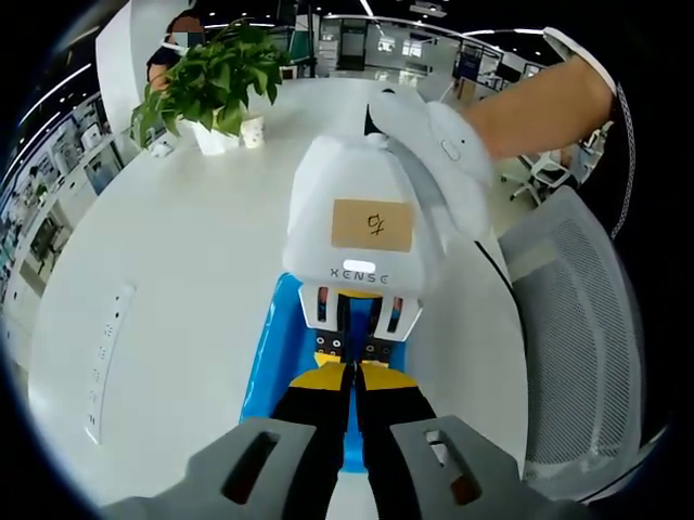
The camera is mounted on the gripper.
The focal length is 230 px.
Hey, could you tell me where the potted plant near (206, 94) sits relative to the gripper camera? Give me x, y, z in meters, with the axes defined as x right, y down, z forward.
[-0.299, -0.344, 0.304]
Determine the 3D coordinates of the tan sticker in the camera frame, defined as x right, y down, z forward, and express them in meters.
[0.004, -0.011, 0.069]
